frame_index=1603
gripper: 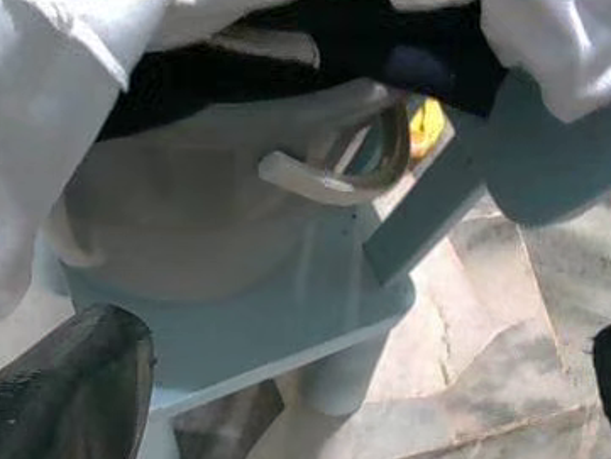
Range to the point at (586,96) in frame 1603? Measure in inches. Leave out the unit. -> 11.6
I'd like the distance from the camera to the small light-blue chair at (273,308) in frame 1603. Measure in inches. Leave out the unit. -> 23.5
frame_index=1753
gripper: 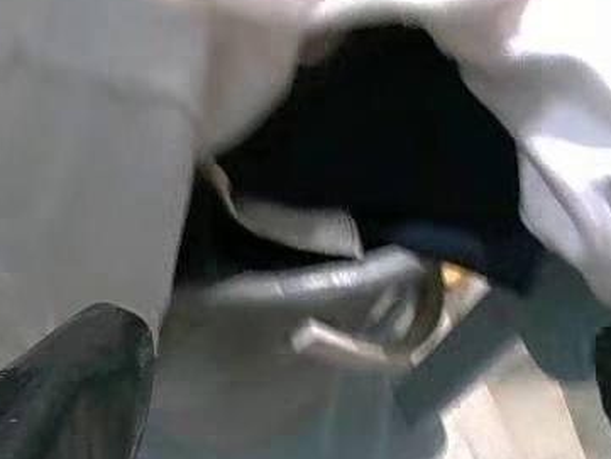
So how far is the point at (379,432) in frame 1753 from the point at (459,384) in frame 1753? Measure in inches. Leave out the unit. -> 3.9
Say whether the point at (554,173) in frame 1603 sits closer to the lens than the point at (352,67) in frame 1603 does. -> no
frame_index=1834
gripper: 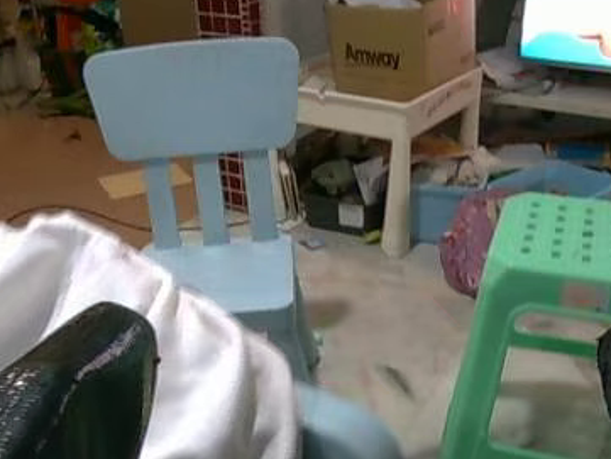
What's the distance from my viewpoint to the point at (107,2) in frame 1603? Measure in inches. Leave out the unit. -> 8.4
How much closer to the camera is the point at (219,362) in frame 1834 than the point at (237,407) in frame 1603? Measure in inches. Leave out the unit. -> 19.6
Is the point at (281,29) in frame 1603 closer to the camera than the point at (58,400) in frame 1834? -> no
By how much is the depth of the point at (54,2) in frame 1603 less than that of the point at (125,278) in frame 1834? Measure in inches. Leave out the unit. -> 4.3
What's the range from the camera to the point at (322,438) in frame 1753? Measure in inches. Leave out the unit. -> 22.6
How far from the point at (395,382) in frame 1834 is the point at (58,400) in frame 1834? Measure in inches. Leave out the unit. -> 50.2
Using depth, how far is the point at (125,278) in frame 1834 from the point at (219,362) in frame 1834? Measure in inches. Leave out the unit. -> 2.4
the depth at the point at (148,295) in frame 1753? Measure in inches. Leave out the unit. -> 10.5
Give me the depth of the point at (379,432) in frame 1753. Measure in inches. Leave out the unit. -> 23.0
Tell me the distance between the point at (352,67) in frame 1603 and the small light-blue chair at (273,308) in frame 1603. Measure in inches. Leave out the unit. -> 13.1
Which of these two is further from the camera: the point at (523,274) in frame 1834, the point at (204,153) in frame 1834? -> point at (204,153) in frame 1834
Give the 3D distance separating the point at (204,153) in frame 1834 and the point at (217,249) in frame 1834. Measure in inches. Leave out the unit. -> 6.7
